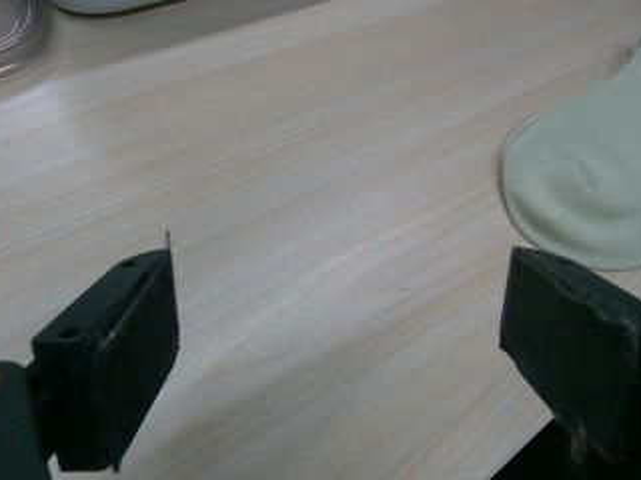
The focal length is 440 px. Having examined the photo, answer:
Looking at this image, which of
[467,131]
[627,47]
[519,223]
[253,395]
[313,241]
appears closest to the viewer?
[253,395]

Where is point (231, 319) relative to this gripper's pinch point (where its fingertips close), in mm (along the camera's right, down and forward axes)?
(-34, 17, 21)

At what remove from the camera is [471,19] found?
261 millimetres

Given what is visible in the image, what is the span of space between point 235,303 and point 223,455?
4.4 cm

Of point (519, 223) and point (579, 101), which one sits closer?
point (519, 223)

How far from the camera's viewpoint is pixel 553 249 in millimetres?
174

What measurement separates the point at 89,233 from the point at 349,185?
0.096 m

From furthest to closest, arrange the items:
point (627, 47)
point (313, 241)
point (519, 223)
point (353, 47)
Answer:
point (627, 47) > point (353, 47) > point (519, 223) > point (313, 241)

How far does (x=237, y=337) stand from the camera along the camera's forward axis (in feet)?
0.434

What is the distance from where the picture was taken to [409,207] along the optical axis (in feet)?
0.567

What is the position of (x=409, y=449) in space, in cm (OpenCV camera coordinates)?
(2.5, 5.9, 12.3)

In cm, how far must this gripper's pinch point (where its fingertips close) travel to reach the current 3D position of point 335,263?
3.9

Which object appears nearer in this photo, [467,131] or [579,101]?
[467,131]

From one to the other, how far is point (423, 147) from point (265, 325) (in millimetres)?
109

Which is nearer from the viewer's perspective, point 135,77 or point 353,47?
point 135,77

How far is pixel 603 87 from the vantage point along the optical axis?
24.5cm

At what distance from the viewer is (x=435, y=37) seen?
0.801ft

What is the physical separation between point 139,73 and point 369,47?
116 mm

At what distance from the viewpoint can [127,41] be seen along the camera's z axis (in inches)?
7.79

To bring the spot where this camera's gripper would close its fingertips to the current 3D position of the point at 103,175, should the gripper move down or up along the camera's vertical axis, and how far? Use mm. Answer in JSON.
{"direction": "up", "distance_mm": 31}

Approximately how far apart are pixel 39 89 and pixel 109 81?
2.7 cm

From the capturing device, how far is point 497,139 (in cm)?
20.5

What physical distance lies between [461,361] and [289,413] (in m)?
0.058

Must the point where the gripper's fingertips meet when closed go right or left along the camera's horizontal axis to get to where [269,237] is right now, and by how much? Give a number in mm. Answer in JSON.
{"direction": "left", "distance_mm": 24}

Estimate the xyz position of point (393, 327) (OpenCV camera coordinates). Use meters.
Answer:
(0.024, 0.029, 0.144)

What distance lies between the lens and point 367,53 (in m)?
0.225

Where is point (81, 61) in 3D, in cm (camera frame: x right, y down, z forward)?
(-10.5, -7.8, 18.6)
